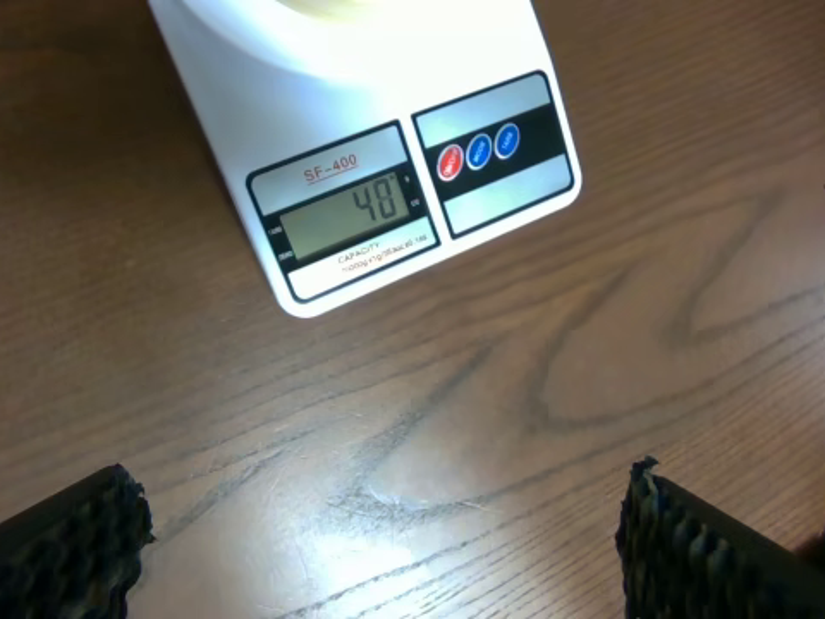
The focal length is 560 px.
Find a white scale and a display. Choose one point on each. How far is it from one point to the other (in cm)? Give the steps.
White scale: at (385, 117), depth ≈ 22.7 cm
Display: at (366, 207), depth ≈ 23.0 cm
Gap across the image ≈ 3.7 cm
Depth gap = 23.0 - 22.7 = 0.3 cm
Distance = √(gap across the image² + depth gap²) = √(3.7² + 0.3²) = 3.7 cm
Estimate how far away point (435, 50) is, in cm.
23.0
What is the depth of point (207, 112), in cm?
20.8
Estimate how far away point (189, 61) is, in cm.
20.6
